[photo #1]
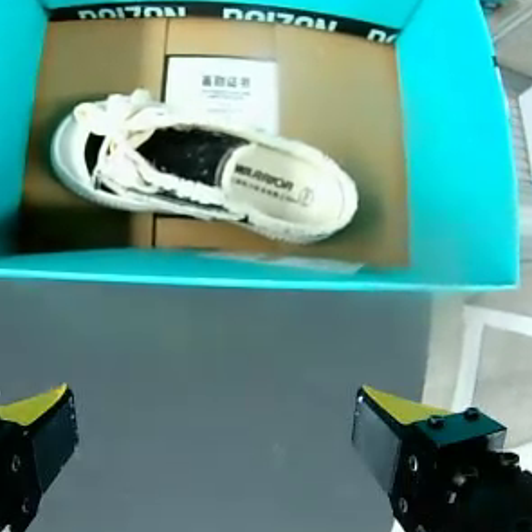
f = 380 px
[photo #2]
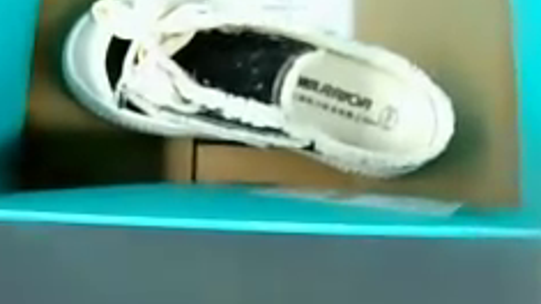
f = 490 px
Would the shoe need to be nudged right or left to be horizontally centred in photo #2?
right
